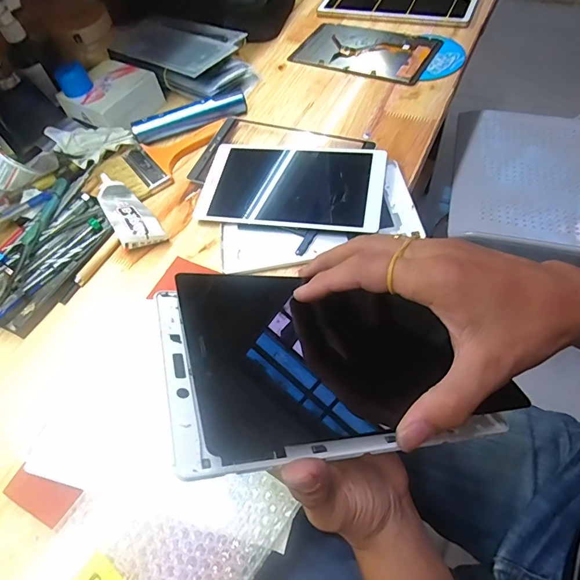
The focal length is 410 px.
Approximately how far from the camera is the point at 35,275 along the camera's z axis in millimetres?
429

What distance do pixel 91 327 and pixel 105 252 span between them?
88 millimetres

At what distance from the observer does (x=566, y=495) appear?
385mm

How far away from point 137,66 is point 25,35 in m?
0.138

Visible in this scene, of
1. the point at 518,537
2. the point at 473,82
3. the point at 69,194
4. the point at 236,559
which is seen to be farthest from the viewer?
the point at 473,82

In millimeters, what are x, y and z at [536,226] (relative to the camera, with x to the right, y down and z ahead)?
(449, -116, 743)

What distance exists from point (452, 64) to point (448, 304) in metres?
0.486

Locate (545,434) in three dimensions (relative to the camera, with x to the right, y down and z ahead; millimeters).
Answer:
(260, 147, 414)

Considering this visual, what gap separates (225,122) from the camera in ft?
1.748

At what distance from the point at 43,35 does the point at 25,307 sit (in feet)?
1.331

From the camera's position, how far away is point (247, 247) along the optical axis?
0.434m

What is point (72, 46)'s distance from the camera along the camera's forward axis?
0.575 meters

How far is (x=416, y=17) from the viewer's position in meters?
0.611

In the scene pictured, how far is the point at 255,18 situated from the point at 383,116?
0.852 feet

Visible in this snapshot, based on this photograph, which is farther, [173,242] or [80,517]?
[173,242]

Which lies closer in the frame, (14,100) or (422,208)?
(14,100)

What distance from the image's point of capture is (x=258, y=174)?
0.480 m

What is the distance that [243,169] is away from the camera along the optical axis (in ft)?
1.608

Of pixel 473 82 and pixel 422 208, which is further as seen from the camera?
pixel 473 82

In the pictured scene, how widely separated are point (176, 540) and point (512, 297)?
0.265 m

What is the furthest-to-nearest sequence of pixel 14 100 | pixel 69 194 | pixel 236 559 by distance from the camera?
pixel 14 100 > pixel 69 194 > pixel 236 559

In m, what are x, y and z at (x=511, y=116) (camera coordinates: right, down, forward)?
(0.469, -0.368, 0.863)

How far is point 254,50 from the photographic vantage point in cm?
63.0
